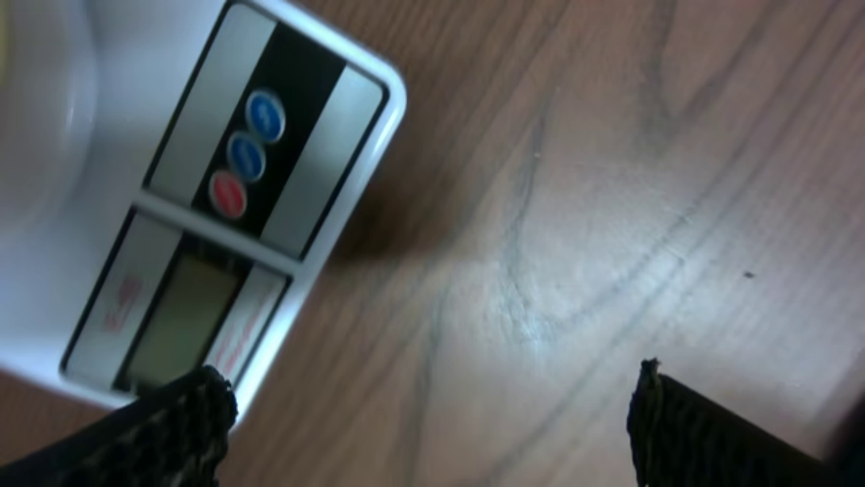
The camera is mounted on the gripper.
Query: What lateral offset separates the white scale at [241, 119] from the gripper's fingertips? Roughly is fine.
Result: That's 6cm left.
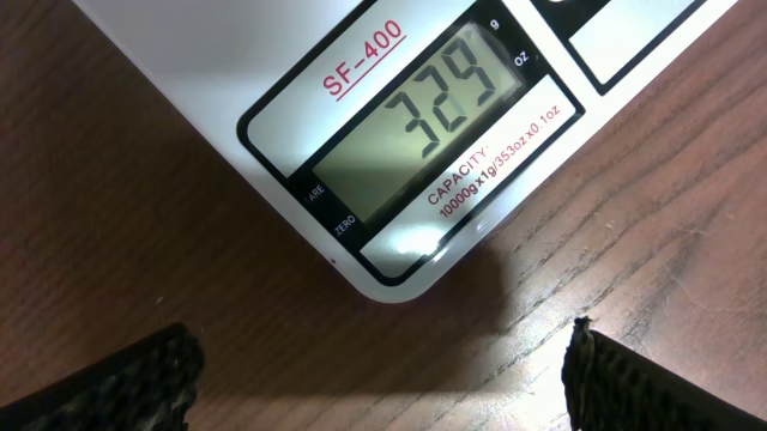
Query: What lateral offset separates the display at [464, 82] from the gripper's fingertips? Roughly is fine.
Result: That's 2cm right.
